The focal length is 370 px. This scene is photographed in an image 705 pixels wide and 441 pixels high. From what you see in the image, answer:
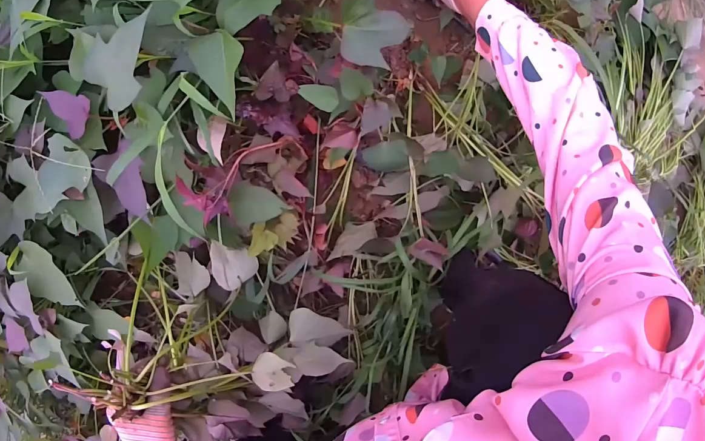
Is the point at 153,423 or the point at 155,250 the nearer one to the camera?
the point at 153,423

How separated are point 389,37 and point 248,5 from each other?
0.484ft

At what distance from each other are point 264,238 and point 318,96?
183 mm

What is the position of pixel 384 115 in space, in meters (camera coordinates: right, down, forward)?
(0.036, -0.110, 0.385)

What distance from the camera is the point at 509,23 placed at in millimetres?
336

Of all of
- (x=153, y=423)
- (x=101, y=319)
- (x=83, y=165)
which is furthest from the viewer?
(x=101, y=319)

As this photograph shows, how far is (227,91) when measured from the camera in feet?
1.158

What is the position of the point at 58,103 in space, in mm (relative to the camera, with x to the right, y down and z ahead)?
(-318, -121, 299)

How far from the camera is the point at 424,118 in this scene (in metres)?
0.575

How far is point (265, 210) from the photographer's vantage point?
428 millimetres

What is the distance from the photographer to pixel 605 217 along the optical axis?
0.715 feet

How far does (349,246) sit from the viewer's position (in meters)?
0.581

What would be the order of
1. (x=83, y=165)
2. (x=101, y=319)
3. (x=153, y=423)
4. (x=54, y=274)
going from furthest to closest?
(x=101, y=319) > (x=54, y=274) > (x=83, y=165) > (x=153, y=423)

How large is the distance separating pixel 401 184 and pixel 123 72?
1.408 feet

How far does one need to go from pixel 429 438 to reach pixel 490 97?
1.694 ft

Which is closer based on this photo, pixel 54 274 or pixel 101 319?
pixel 54 274

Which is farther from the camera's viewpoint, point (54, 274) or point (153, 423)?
point (54, 274)

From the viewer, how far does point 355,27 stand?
33.4 centimetres

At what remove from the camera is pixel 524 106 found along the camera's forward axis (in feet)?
1.105

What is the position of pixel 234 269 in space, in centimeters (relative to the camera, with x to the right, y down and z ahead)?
(-16.4, 7.2, 50.4)

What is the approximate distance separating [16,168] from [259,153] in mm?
324

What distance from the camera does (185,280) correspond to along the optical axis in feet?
1.834

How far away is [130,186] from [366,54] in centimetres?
28.2
